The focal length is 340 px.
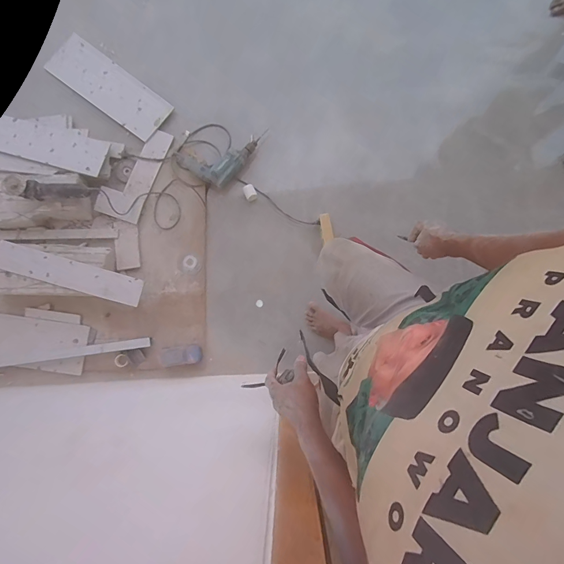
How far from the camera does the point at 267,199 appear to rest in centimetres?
141.6

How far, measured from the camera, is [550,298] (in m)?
0.204

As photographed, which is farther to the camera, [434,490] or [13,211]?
[13,211]

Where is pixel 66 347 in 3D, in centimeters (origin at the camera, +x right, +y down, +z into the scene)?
(-87.7, 26.4, 136.2)

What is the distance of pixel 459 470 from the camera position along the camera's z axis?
0.177 m

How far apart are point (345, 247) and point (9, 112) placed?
1.519m

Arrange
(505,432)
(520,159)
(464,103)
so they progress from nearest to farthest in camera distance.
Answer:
(505,432), (520,159), (464,103)

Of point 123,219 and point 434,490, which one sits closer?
point 434,490

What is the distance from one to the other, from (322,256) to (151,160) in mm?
969

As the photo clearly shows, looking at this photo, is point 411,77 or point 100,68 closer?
point 100,68

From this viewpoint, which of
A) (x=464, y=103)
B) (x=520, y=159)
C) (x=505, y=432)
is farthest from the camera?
(x=464, y=103)

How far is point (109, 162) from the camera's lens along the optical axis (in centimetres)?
139.6

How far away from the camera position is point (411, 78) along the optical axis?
1628mm

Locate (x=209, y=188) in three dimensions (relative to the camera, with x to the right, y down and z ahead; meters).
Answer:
(-0.303, -0.390, 1.400)

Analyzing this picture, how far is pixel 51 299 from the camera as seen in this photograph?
1.365 m

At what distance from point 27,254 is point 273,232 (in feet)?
3.131

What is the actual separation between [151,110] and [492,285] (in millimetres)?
1579

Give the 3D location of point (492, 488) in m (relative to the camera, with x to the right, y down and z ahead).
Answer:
(0.100, 0.098, 0.160)

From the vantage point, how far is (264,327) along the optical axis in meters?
1.364

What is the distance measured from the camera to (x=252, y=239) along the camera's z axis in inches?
52.70

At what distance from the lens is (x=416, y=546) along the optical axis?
0.175 meters

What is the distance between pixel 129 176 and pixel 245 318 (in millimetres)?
782

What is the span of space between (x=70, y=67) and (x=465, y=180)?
1.789 m
